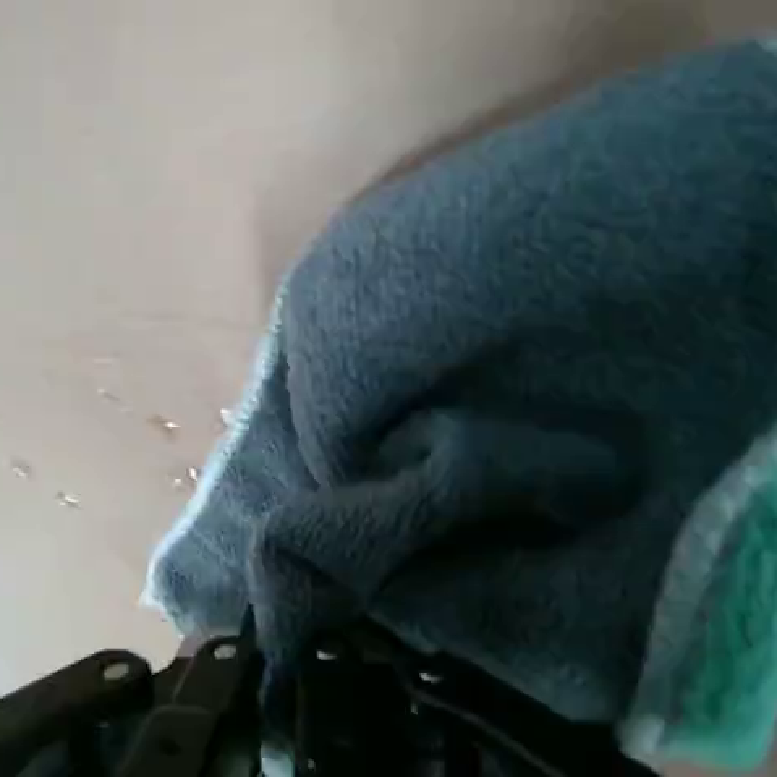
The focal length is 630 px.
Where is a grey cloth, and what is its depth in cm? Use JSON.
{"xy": [530, 348], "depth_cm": 10.4}
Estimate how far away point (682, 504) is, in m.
0.10
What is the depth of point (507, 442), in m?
0.11
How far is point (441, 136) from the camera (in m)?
0.10
